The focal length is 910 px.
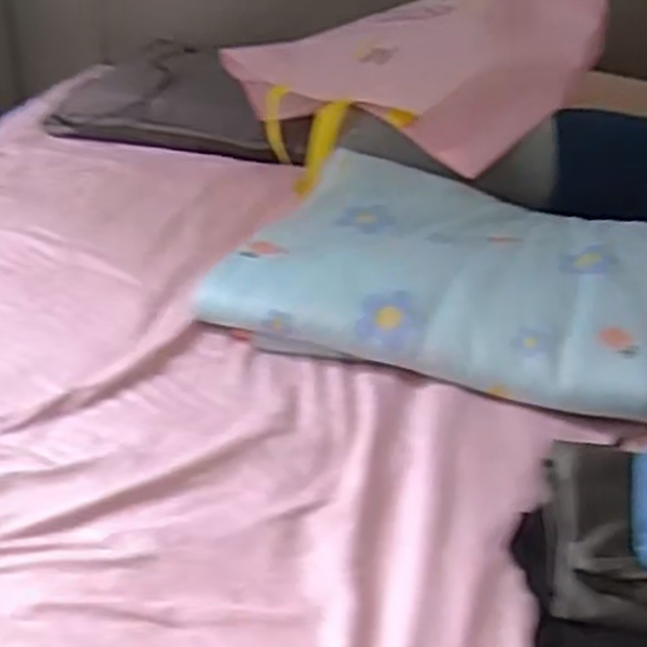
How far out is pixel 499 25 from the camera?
4.189 feet

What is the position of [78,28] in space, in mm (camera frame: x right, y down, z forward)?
(-544, -656, 2038)

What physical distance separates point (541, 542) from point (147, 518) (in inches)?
12.40

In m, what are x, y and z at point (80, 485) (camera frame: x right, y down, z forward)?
(-0.203, 0.136, 0.792)

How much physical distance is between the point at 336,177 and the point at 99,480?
586 millimetres

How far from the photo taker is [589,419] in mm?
888

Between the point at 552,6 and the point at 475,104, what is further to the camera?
the point at 552,6

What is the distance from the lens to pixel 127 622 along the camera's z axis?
0.67 meters

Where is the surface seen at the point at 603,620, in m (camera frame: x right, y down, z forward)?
(0.203, 0.214, 0.662)

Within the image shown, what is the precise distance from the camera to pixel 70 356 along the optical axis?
99.4cm

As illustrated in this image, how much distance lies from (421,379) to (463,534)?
0.24m

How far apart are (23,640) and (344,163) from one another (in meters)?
0.77

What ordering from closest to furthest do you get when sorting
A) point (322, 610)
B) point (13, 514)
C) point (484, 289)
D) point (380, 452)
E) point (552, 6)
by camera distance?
point (322, 610), point (13, 514), point (380, 452), point (484, 289), point (552, 6)

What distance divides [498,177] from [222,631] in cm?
74.8

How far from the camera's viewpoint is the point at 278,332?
0.99m

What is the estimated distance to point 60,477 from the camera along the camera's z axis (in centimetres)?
80.5

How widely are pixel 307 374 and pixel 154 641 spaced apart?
1.222 feet

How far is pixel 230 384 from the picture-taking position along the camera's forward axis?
0.95 m

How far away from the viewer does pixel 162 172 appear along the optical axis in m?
1.47

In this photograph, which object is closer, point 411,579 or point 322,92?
point 411,579

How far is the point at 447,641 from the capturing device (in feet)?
2.15

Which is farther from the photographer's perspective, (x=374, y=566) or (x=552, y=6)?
(x=552, y=6)

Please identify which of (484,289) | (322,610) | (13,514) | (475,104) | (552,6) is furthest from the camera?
(552,6)
